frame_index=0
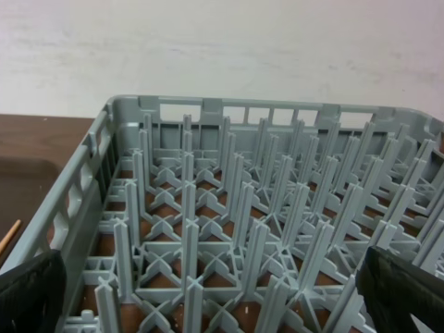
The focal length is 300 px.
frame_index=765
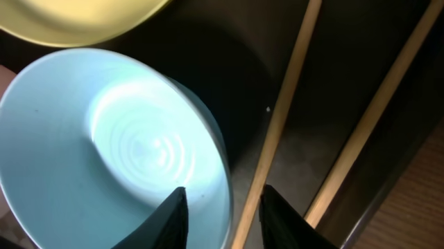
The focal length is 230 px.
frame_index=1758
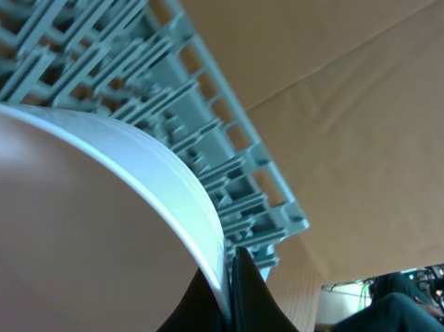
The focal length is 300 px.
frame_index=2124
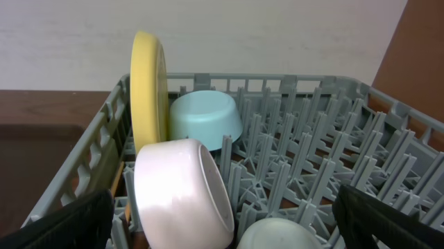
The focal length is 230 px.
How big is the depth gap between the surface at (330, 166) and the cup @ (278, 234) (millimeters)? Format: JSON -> {"result_mm": 96}
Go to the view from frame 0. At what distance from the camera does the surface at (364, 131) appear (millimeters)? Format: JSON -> {"result_mm": 487}
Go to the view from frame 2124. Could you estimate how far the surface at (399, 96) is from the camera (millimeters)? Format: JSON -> {"result_mm": 581}
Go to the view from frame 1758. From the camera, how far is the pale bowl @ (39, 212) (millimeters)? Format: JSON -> {"result_mm": 130}
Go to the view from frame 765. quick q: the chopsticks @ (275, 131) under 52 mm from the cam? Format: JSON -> {"result": false}
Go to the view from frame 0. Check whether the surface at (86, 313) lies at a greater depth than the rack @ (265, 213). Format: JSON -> {"result": false}
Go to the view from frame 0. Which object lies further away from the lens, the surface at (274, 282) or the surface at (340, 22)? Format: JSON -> {"result": "surface at (340, 22)"}
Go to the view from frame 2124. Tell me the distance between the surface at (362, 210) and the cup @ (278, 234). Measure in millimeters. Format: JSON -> {"result_mm": 86}
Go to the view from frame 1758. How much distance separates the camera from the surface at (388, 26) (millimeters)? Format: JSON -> {"result_mm": 432}
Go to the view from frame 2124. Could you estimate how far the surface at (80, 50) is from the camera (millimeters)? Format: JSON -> {"result_mm": 527}
